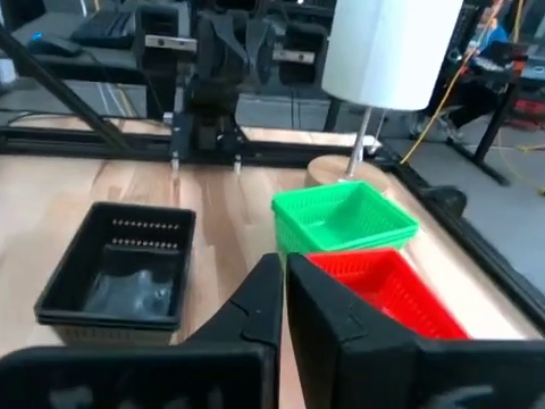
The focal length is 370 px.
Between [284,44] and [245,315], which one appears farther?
[284,44]

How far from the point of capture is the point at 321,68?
414mm

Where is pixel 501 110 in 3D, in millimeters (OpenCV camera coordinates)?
(1820, -749, 3026)

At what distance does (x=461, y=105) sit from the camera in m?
3.250

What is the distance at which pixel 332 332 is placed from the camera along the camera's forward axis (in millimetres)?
64

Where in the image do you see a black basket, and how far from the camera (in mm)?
(118,267), 388 mm

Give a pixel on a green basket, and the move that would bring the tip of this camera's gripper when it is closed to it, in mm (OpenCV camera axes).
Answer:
[345,216], offset (100, -1, 422)

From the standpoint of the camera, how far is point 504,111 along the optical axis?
119.33 inches

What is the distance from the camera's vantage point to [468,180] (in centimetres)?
284.4

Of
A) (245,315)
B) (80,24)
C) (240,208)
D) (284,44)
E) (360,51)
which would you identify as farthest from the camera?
(80,24)

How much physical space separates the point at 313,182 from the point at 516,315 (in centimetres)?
31.4

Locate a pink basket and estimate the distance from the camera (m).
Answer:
(387, 289), 0.404 m

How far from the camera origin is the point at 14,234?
414mm

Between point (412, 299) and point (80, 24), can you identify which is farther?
point (80, 24)

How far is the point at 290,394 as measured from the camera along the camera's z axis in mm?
319

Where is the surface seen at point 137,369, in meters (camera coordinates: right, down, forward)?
(-0.013, 0.016, 0.034)

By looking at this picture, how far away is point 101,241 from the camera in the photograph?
39.3 centimetres

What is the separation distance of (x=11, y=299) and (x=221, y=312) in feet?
1.232

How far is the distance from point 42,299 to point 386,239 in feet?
1.129

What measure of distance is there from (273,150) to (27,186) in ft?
1.336
